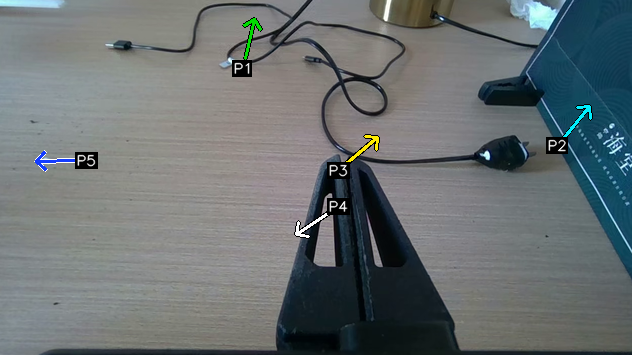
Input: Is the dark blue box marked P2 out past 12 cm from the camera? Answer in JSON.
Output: {"value": true}
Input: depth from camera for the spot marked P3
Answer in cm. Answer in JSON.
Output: {"value_cm": 33}
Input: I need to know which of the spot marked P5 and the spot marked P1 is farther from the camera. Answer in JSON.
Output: {"value": "spot marked P1"}
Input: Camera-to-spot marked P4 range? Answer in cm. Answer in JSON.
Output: {"value_cm": 26}
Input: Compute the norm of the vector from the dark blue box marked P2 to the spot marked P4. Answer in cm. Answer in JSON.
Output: {"value_cm": 29}
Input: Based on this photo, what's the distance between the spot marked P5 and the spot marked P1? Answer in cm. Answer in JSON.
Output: {"value_cm": 32}
